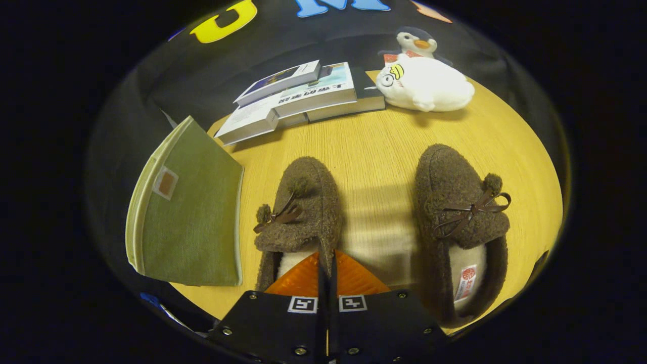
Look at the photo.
[INFO] the spot at (273, 150) depth value: 31.9 centimetres
[INFO] distance the white plush toy located at (427, 83) to the box located at (187, 212): 41.3 centimetres
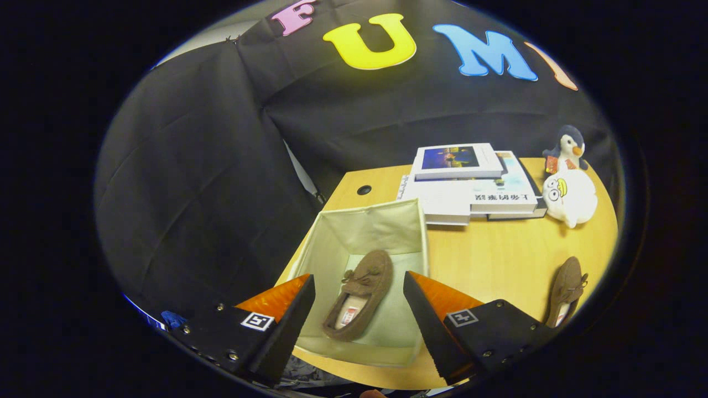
[INFO] the spot at (329, 191) depth value: 104.9 centimetres
[INFO] distance the open storage box located at (381, 226) to the table located at (498, 259): 26.1 centimetres
